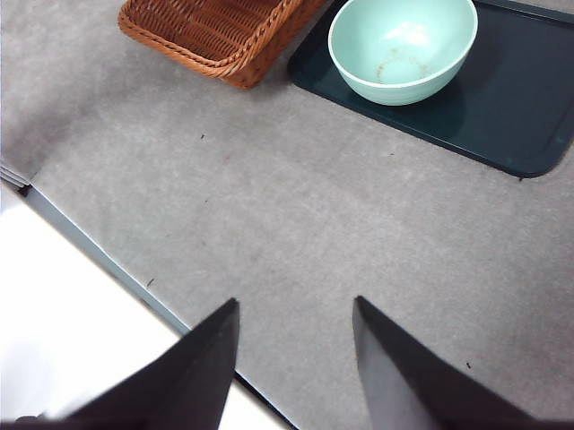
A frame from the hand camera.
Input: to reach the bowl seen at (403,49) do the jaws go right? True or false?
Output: true
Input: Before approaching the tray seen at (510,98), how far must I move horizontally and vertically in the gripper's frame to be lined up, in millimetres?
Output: Shift 185 millimetres right and 38 millimetres up.
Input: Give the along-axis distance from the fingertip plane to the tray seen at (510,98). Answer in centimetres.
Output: Approx. 25.6 centimetres.
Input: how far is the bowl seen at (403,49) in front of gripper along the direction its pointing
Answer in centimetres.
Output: 31.6 centimetres in the pointing direction.
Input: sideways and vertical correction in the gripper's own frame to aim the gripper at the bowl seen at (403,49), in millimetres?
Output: Shift 104 millimetres right and 78 millimetres up.
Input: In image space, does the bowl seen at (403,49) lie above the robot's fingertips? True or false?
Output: True.
